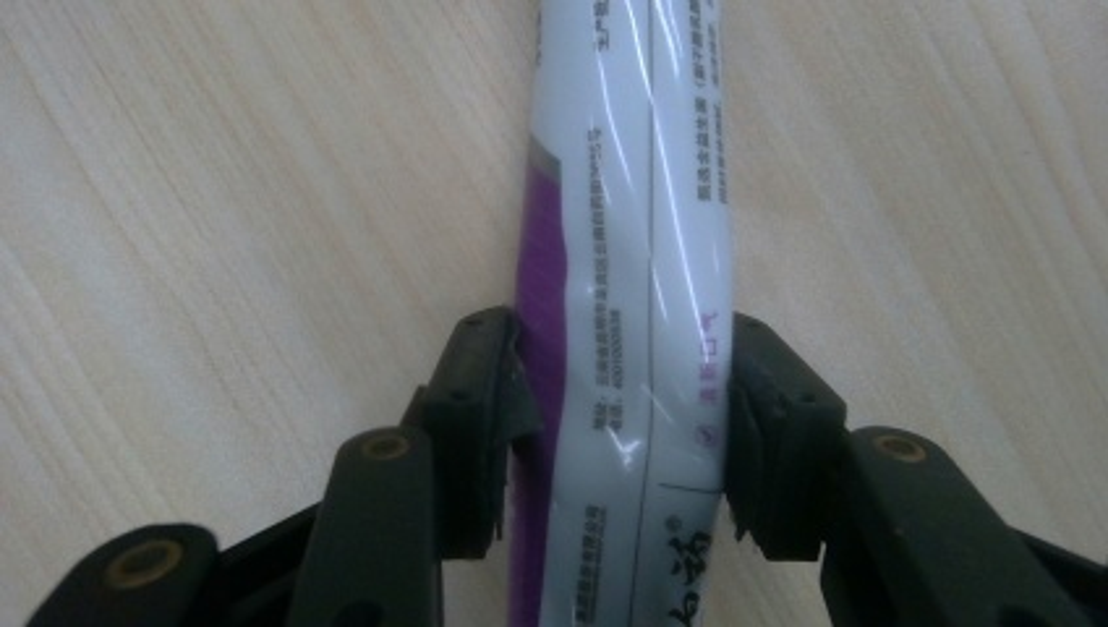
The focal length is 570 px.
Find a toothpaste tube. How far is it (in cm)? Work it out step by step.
Position in the image: (625, 246)
Opposite edges: (517, 311), (729, 316)
Apparent size = √((729 - 517)² + (316 - 311)²) = 212 px
Real size ≈ 2.9 cm
Depth = focal length · real size / apparent size = 570 · 2.9 / 212 = 7.8 cm
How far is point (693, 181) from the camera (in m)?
0.070
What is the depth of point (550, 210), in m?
0.075
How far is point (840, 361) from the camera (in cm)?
11.4
